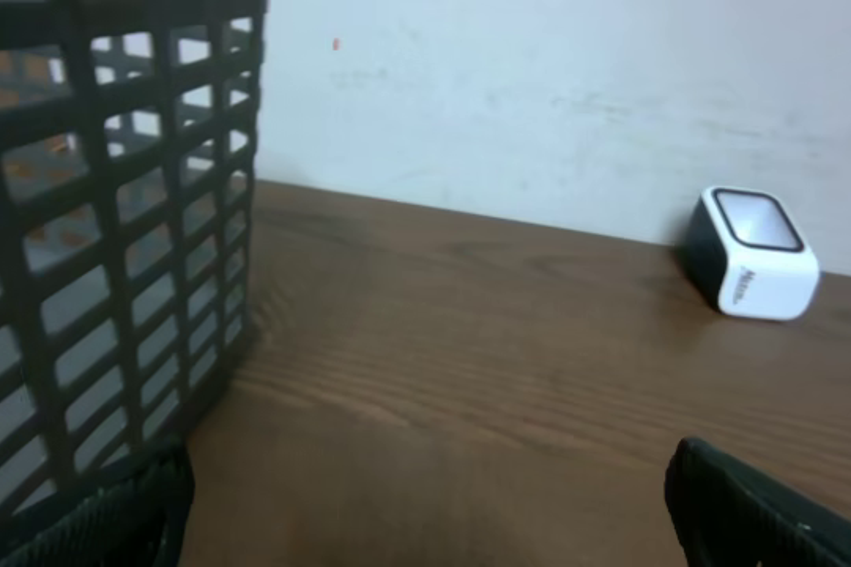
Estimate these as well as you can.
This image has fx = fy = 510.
Should the arm shift up or down, in the image from its camera, to be aimed at the basket at (87, 95)?
up

